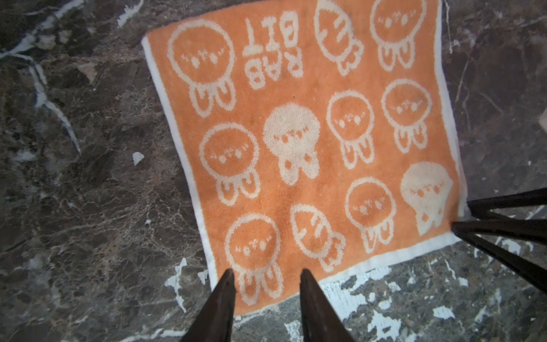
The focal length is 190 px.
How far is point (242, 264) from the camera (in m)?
0.171
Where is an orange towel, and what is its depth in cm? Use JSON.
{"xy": [302, 91], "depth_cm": 17.4}
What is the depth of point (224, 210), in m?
0.170
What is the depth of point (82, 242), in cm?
15.8
